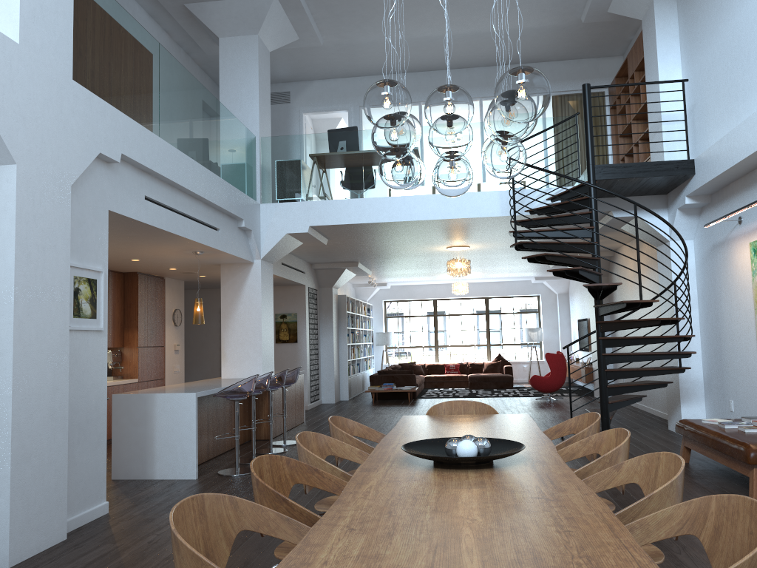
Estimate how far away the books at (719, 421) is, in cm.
634.8
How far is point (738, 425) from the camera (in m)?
6.006
